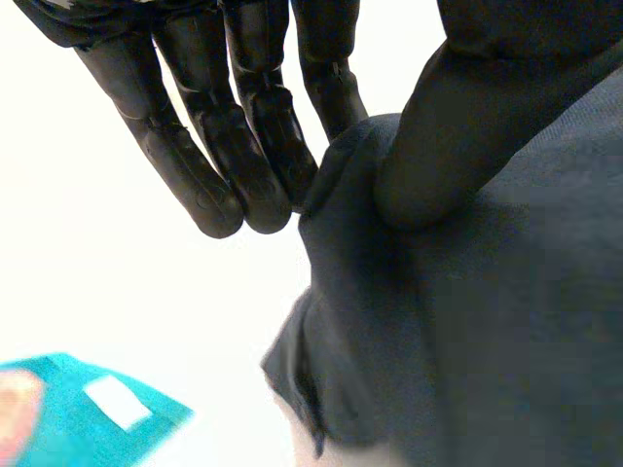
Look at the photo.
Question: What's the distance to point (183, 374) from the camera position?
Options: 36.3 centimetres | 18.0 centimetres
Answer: 36.3 centimetres

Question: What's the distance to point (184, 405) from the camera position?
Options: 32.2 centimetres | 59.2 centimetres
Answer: 32.2 centimetres

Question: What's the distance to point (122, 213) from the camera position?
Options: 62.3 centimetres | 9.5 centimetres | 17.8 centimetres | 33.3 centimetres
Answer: 62.3 centimetres

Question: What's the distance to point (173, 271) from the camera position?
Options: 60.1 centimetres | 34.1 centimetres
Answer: 60.1 centimetres

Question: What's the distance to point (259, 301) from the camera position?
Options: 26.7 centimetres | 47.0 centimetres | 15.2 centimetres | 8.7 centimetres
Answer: 47.0 centimetres

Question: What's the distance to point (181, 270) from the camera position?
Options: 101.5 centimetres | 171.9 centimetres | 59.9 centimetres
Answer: 59.9 centimetres

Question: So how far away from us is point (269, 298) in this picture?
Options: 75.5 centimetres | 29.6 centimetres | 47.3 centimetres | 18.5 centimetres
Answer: 47.3 centimetres

